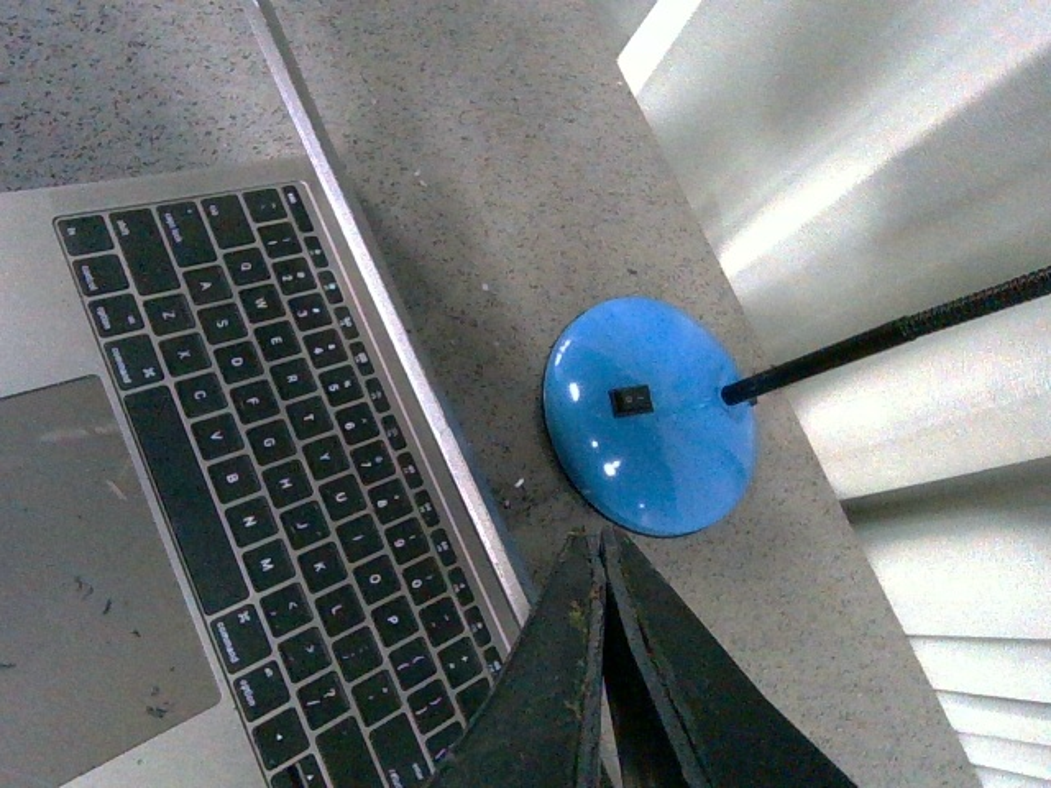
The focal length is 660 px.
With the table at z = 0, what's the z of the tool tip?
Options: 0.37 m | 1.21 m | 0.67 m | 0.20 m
0.20 m
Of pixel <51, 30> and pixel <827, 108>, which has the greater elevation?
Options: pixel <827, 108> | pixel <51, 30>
pixel <827, 108>
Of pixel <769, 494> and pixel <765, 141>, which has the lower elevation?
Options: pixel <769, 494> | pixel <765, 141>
pixel <769, 494>
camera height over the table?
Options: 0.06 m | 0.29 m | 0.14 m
0.29 m
